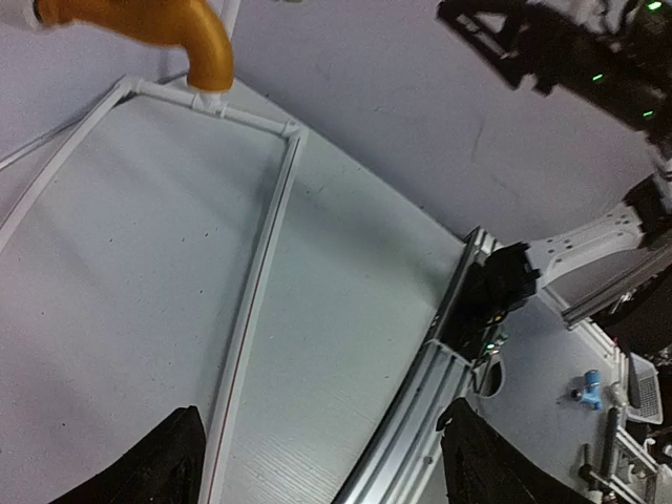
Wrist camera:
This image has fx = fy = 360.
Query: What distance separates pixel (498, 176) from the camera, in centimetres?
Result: 61.6 centimetres
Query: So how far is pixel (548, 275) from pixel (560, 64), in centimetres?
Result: 32.5 centimetres
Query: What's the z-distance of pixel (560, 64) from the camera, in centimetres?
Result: 19.2 centimetres
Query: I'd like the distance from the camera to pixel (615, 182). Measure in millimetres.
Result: 475 millimetres
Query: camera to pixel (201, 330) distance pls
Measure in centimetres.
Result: 40.8 centimetres
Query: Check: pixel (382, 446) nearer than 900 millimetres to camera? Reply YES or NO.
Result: YES
